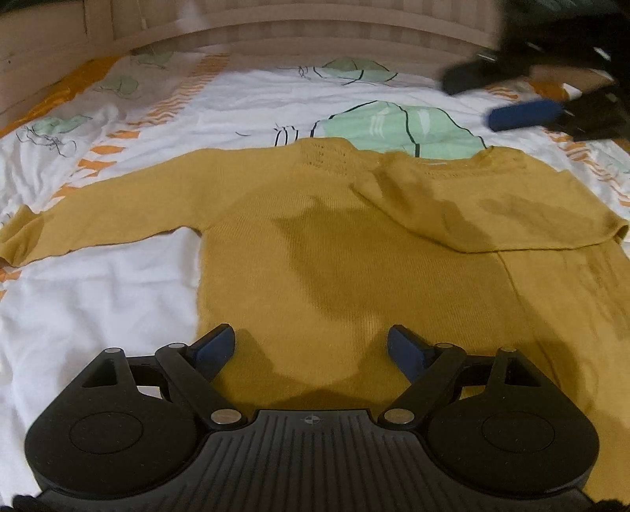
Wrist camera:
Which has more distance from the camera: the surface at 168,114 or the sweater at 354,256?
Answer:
The surface at 168,114.
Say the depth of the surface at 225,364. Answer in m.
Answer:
0.122 m.
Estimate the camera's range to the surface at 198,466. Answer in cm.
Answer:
4.2 cm.
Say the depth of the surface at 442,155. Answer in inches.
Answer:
11.4 in.
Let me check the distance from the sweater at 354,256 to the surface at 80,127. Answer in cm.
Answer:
54.9 cm.
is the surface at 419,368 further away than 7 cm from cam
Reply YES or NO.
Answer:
YES.
